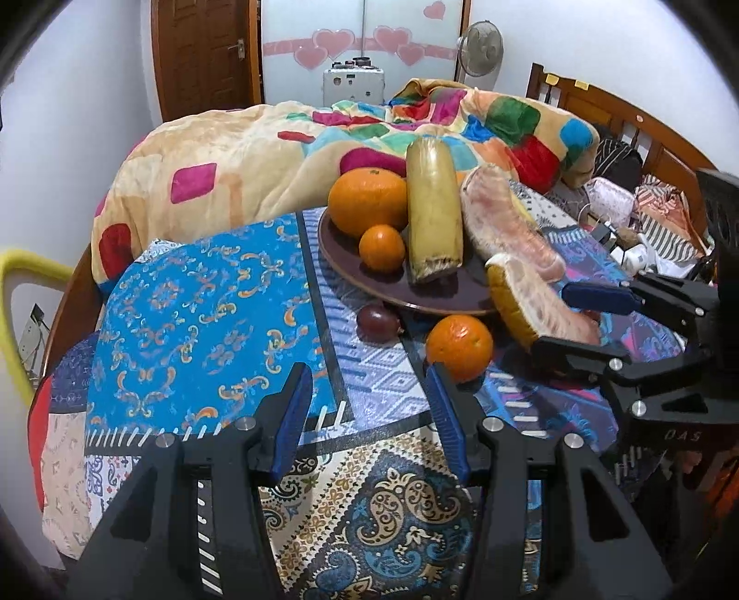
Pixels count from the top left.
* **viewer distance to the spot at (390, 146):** 50.8 centimetres.
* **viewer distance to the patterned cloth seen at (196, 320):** 17.7 centimetres.
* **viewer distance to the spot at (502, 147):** 53.8 centimetres.
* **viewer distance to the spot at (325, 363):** 15.8 centimetres.
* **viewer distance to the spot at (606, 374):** 8.9 centimetres.
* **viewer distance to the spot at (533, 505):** 9.4 centimetres.
